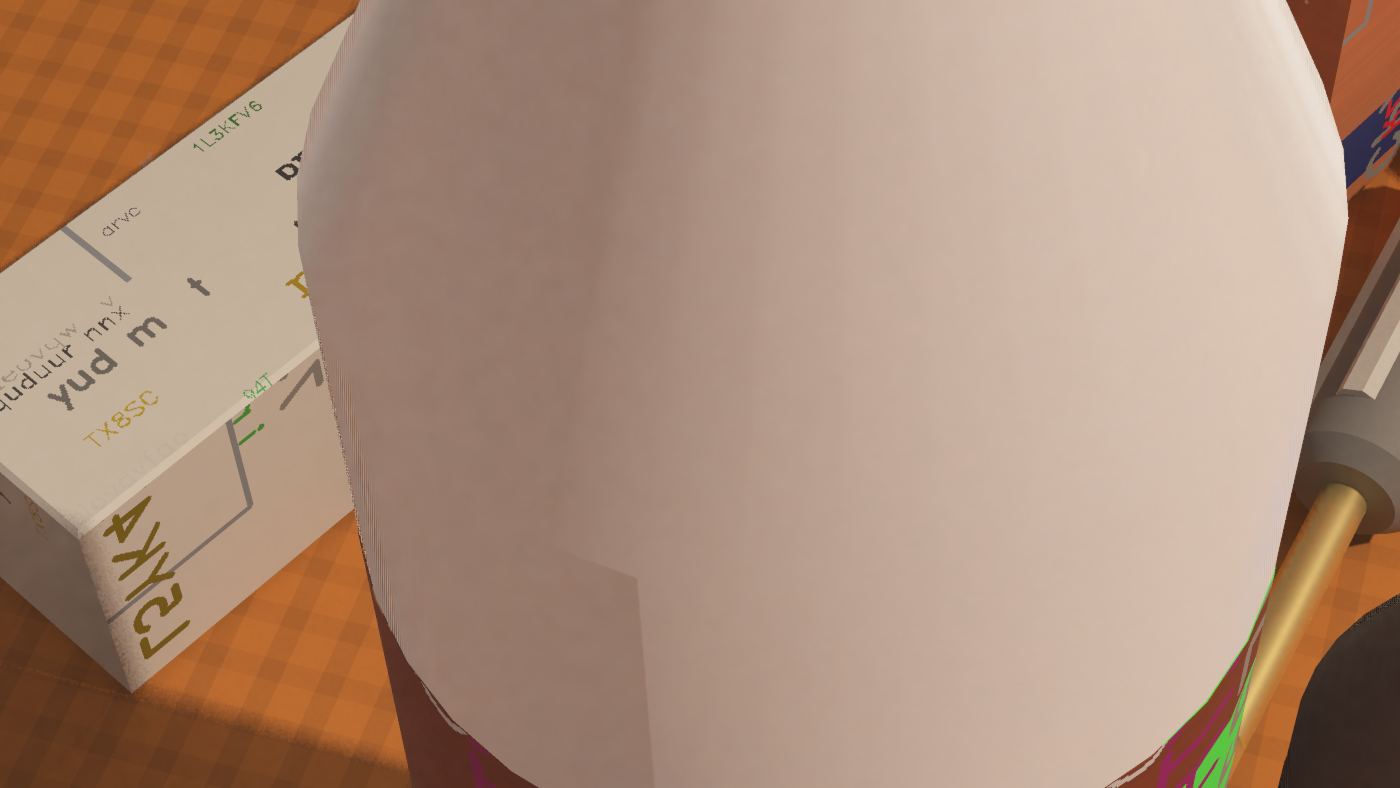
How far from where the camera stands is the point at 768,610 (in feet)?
0.635

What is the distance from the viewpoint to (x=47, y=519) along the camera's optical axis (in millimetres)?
382

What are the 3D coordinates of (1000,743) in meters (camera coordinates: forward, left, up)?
(0.211, -0.021, -0.025)

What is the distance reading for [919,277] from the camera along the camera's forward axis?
18.1 cm

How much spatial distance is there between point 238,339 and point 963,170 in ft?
0.757

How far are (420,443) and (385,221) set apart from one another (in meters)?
0.015

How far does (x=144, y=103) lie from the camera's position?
0.475 metres

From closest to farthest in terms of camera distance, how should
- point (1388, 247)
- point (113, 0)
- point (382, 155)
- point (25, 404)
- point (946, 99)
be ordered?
1. point (946, 99)
2. point (382, 155)
3. point (25, 404)
4. point (1388, 247)
5. point (113, 0)

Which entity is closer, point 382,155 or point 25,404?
point 382,155

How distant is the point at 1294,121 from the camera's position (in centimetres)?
20.1

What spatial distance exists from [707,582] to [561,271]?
0.023 metres

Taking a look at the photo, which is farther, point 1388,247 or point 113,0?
point 113,0

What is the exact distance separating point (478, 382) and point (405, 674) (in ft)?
0.161

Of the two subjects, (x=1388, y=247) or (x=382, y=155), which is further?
(x=1388, y=247)

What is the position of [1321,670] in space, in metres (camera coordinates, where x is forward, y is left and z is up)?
(0.300, -0.063, -0.028)

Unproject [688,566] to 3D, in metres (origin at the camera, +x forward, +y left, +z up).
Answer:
(0.192, 0.001, -0.011)

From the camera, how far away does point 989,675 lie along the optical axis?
203mm

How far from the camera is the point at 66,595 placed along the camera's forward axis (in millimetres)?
399

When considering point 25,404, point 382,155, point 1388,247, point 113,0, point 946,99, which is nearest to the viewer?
point 946,99

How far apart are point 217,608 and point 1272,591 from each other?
0.474 feet

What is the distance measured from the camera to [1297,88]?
202 millimetres

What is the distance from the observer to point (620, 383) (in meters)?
0.187

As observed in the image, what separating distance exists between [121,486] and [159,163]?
0.056m
